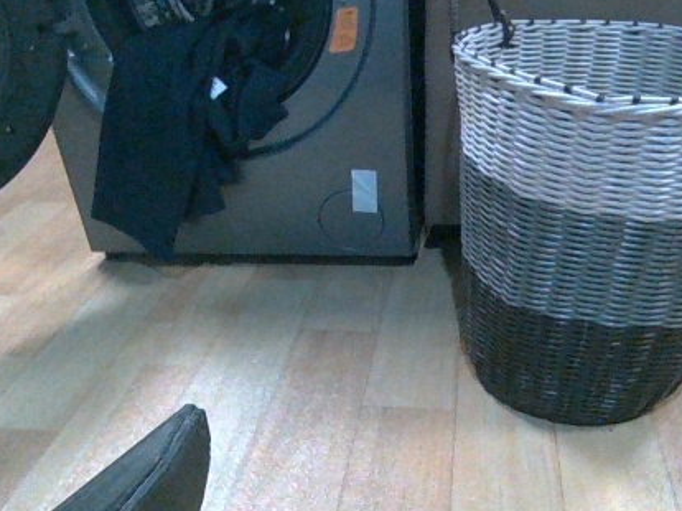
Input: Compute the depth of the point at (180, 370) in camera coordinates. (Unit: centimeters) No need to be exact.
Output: Approximately 96 cm.
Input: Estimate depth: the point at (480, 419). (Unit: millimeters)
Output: Close to 820 mm.
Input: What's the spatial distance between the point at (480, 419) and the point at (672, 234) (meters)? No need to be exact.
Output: About 0.33 m, straight-line.
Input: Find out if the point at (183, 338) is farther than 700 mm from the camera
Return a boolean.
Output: true
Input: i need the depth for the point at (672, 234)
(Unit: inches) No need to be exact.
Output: It's 25 in away.
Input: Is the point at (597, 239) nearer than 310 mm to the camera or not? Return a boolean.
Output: false
